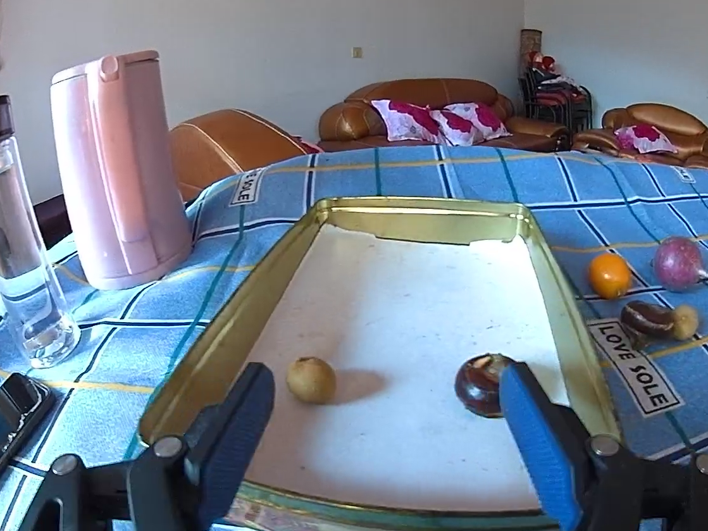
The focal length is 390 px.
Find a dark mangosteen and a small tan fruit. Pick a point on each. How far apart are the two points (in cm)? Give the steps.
Dark mangosteen: at (483, 387), depth ≈ 17.8 cm
Small tan fruit: at (310, 380), depth ≈ 19.0 cm
Offset in the image plane ≈ 8.6 cm
Depth offset = 19.0 − 17.8 = 1.2 cm
Total distance = √(offset in the image plane² + depth offset²) = √(8.6² + 1.2²) = 8.7 cm
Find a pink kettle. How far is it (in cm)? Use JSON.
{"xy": [116, 178], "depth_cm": 24.7}
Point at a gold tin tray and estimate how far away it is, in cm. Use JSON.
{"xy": [220, 317], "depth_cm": 19.8}
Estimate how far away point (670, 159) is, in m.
2.494
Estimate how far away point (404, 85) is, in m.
2.765
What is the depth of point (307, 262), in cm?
32.2
